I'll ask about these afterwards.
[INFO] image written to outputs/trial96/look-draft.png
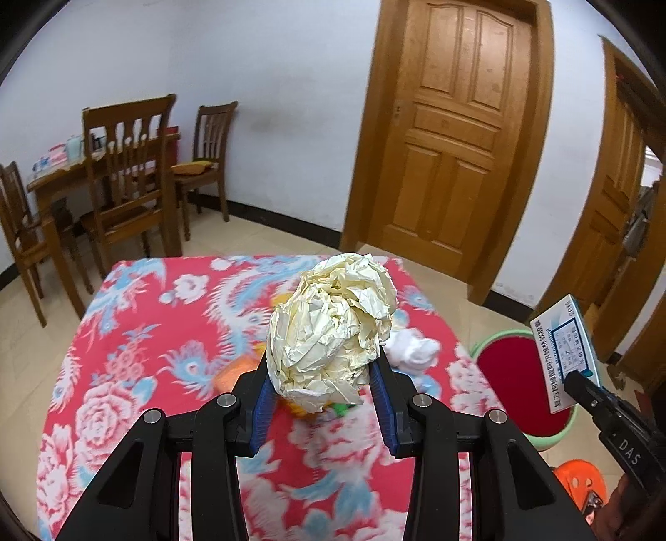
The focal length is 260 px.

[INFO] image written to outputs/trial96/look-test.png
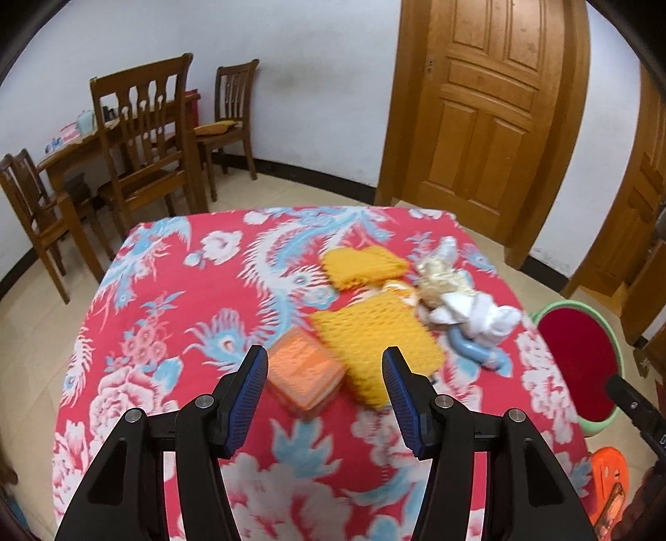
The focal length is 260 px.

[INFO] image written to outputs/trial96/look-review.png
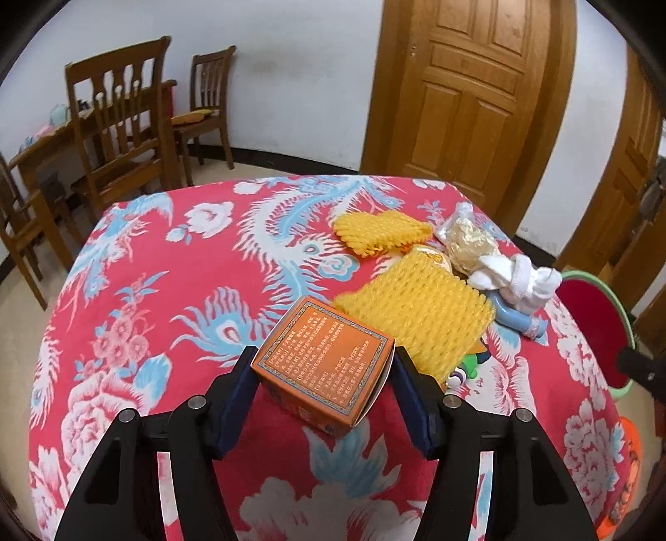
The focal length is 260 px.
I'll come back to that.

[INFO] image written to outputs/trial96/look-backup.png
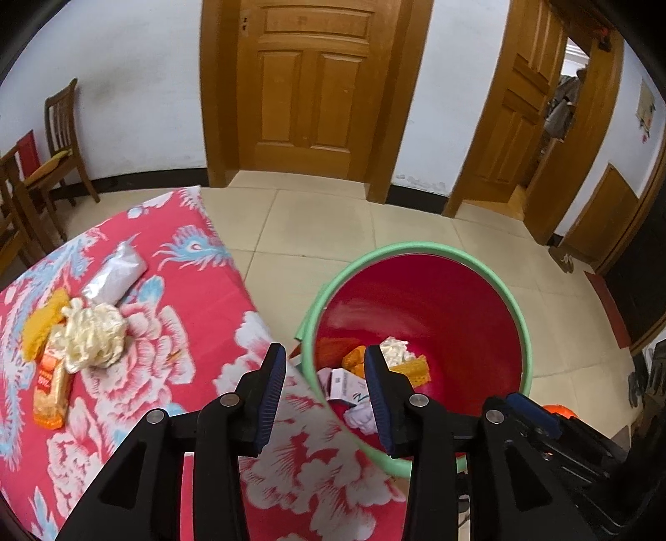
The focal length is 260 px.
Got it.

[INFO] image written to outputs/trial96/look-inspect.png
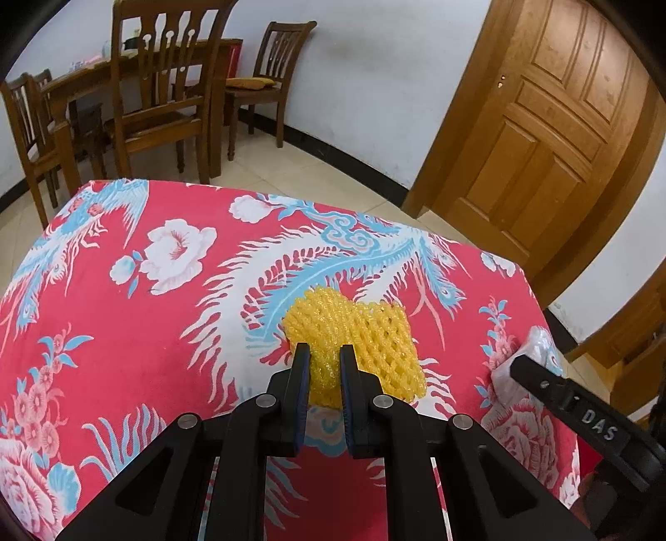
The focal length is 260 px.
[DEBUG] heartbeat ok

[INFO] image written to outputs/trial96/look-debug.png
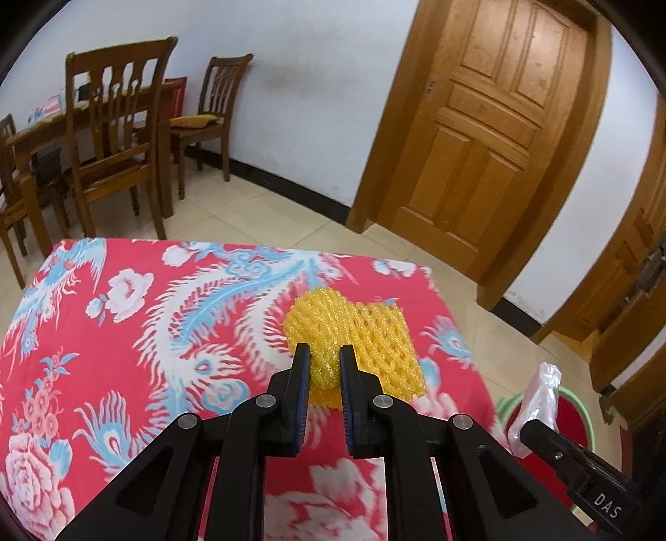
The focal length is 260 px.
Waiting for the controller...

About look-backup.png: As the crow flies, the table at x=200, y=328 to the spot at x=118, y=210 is 156.5 cm.
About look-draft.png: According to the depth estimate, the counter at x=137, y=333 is 27.0 cm from the camera.
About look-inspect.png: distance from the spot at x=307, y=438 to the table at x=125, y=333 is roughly 12.2 cm
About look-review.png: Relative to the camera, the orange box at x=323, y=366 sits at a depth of 9.8 cm.
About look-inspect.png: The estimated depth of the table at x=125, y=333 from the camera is 11.8 cm.
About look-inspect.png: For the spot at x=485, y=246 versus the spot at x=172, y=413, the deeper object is the spot at x=485, y=246.
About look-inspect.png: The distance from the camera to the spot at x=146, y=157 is 120.2 cm.
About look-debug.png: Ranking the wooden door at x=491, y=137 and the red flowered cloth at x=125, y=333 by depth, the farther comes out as the wooden door.
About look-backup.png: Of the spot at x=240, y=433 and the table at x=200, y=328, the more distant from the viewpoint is the table at x=200, y=328.
